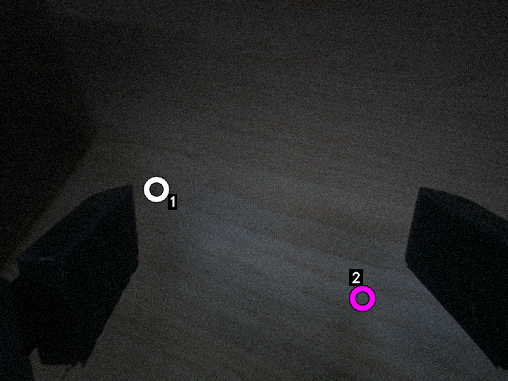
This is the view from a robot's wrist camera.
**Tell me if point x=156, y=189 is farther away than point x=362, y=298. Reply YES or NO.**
YES

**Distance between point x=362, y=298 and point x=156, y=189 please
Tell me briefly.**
approx 3.8 in

